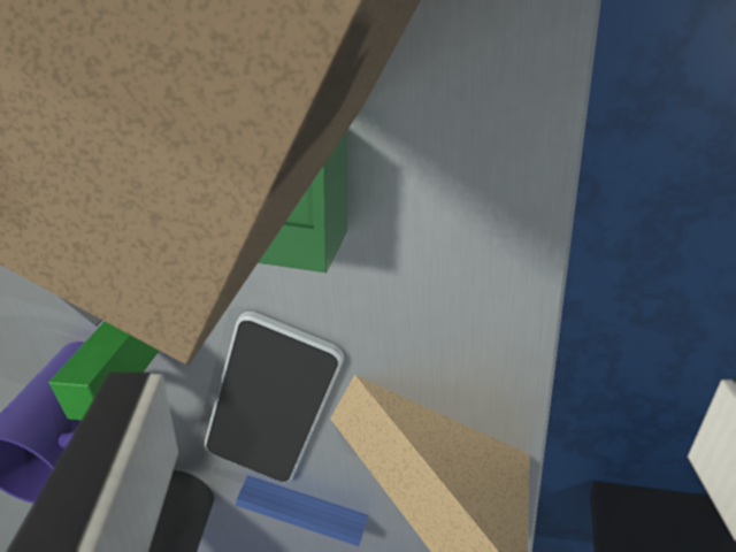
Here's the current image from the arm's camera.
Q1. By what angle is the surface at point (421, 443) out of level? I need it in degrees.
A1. 90

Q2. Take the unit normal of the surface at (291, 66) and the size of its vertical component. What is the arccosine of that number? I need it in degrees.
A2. 0

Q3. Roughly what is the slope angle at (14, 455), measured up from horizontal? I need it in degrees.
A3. 90

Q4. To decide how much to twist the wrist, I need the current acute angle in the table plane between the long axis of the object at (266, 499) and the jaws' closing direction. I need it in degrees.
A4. 10

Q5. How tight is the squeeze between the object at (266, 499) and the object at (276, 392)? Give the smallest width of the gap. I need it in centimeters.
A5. 1.5

